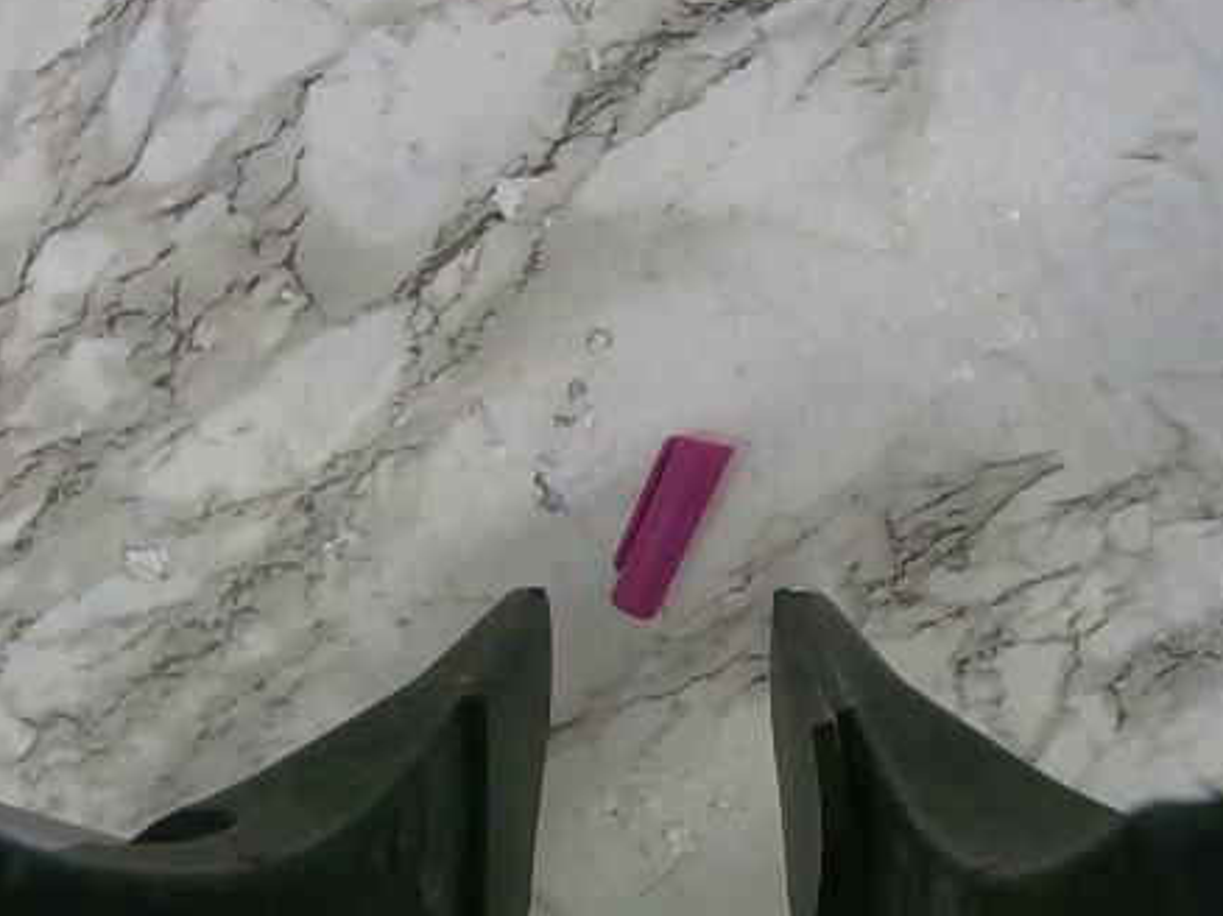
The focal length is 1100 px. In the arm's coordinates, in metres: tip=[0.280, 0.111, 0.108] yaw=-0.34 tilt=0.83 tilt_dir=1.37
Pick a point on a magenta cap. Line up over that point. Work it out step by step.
Magenta cap: pixel (691, 464)
Spot straight below the gripper: (740, 534)
Gap right in the image ≈ -0.010 m
Gap up in the image ≈ 0.016 m
Image right, in the arm's axes = (cos(yaw), sin(yaw)) = (cos(-0.34), sin(-0.34)) = (0.943, -0.333)
Image up, in the arm's axes = (-sin(yaw), cos(yaw)) = (0.333, 0.943)
Move = gap right × image right + gap up × image up = -0.010 × (0.943, -0.333) + 0.016 × (0.333, 0.943) = (-0.004, 0.018) m
Goal = tip + move = (0.280, 0.111) + (-0.004, 0.018) = (0.276, 0.129) m
Distance to move = √((-0.004)² + 0.018²) = 0.018 m
Lined up already (within 0.02 m)? 0.018 < 0.02, so yes
